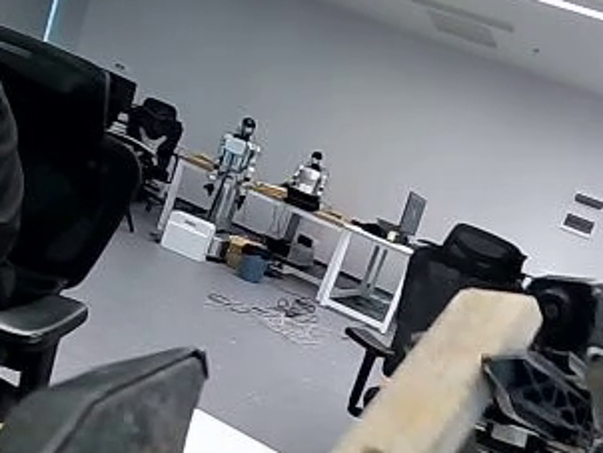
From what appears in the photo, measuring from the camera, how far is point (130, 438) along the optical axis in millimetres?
76

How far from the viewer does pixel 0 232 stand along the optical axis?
107.5cm

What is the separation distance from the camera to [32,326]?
104.4 centimetres

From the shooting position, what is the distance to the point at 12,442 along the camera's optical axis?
0.065 metres

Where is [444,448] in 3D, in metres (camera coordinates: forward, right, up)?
(0.198, 0.049, -0.077)

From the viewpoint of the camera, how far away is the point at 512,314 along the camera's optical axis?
231 mm

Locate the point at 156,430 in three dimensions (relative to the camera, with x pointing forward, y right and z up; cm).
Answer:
(8.3, -2.0, -2.8)

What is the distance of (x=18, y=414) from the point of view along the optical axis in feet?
0.232

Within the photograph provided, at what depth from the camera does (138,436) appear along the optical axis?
7.8 centimetres

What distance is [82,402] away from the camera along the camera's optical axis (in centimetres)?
7.0

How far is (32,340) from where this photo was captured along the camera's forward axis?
102.3 cm
